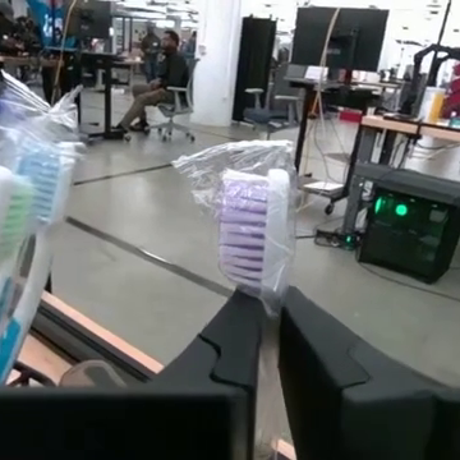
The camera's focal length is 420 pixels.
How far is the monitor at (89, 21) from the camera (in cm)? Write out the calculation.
Actual size ≈ 47.4 cm
Opposite edges: (64, 21), (111, 21)
Apparent size = 111 - 64 = 47 px
Distance from the camera = focal length · actual size / apparent size = 420 · 47.4 / 47 = 423.6 cm
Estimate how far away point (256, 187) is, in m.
0.097
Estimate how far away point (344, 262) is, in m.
2.673
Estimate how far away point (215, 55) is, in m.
5.713
